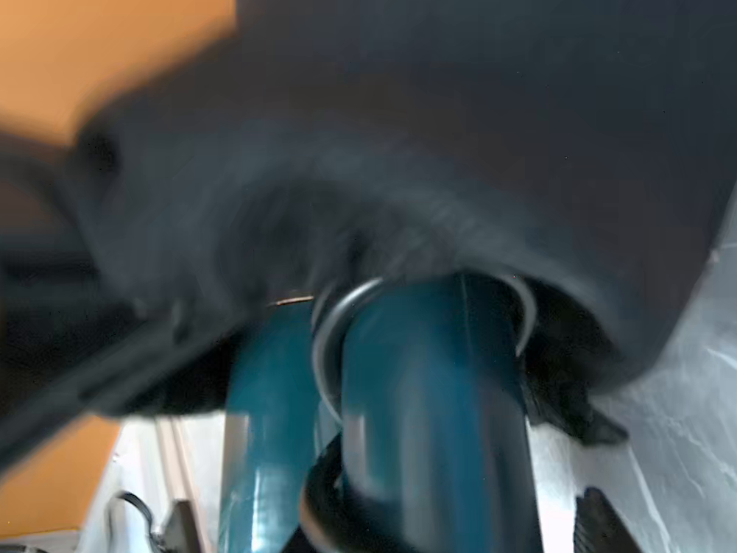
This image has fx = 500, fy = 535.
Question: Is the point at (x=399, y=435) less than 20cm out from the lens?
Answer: Yes

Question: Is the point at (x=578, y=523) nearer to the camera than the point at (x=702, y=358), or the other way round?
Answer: Looks like the point at (x=578, y=523).

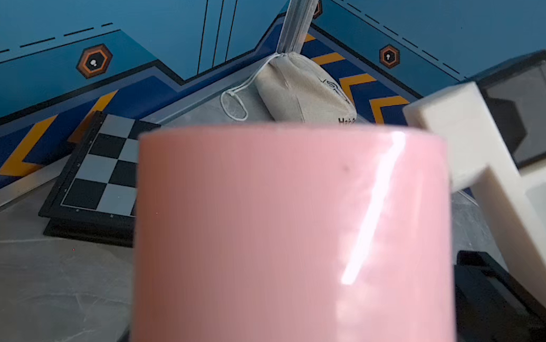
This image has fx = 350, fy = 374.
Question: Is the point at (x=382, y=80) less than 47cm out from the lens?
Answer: No

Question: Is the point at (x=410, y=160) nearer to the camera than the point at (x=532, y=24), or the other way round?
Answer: Looks like the point at (x=410, y=160).

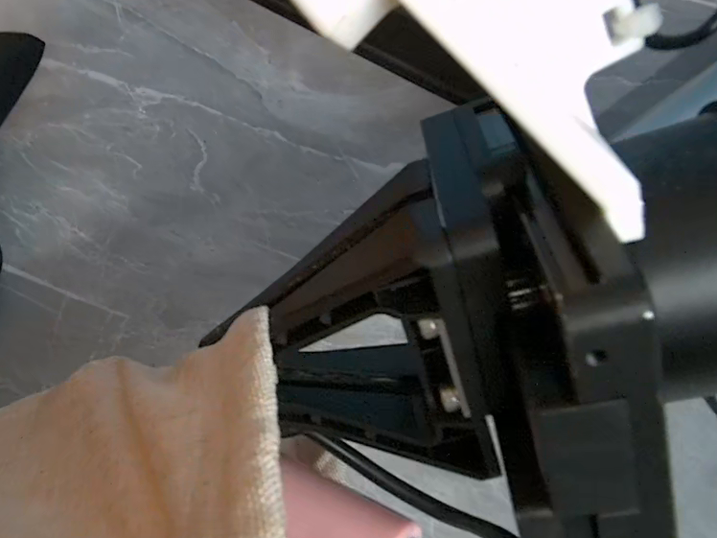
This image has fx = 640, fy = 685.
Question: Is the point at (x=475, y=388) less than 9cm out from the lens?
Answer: No

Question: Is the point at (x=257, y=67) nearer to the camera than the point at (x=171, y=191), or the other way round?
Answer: Looks like the point at (x=171, y=191).

